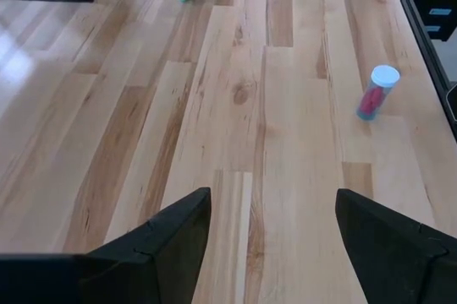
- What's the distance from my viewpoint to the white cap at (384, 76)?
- about 27.8 cm
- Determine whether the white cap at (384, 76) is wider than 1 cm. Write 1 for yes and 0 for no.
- 1
